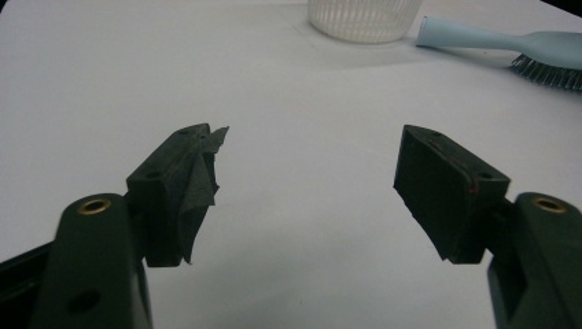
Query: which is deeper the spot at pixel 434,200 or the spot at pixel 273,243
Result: The spot at pixel 273,243.
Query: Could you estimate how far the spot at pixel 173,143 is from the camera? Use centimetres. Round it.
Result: 9 centimetres.
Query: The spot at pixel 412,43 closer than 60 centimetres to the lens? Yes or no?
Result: Yes.
